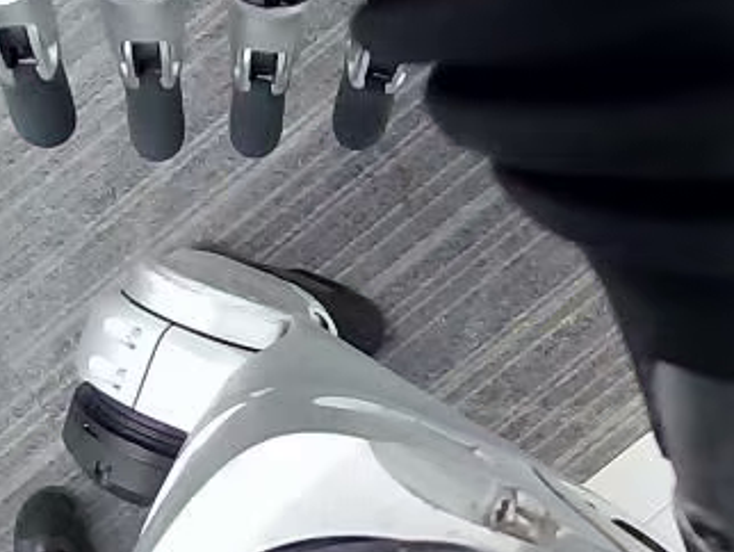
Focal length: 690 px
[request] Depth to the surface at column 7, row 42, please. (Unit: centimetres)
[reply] 13.6 centimetres
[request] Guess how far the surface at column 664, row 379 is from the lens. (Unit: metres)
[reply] 0.088 metres
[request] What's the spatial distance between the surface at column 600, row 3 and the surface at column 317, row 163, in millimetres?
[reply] 493 millimetres
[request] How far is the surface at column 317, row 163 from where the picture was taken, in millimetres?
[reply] 541 millimetres
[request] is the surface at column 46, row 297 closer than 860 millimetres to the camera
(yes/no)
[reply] Yes
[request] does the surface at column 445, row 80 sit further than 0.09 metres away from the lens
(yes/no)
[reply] No
